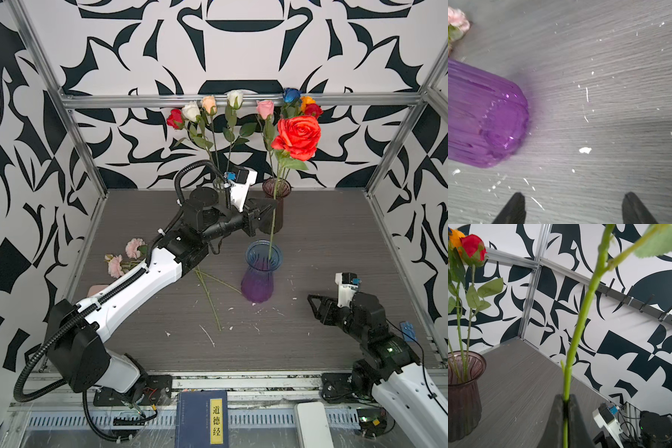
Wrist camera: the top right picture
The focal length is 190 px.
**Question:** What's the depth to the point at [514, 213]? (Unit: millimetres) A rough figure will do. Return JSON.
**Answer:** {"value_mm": 89}

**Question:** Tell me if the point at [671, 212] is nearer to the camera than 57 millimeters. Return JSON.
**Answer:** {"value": false}

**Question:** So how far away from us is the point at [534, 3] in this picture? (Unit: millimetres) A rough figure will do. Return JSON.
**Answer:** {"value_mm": 310}

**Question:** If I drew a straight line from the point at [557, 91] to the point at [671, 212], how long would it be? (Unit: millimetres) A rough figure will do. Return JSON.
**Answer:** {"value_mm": 155}

